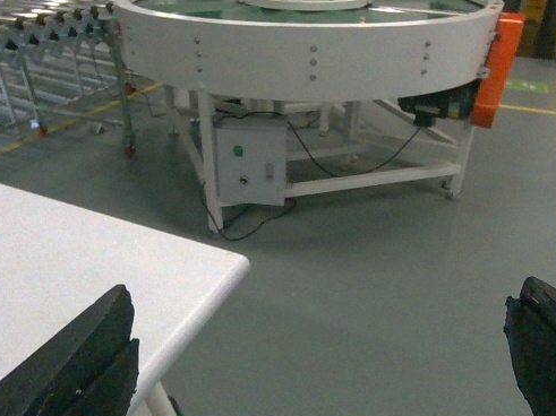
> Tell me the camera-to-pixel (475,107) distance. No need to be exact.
6 feet
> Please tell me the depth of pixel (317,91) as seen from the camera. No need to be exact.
5 feet
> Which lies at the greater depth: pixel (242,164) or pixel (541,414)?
pixel (242,164)
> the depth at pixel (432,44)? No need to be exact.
5 feet
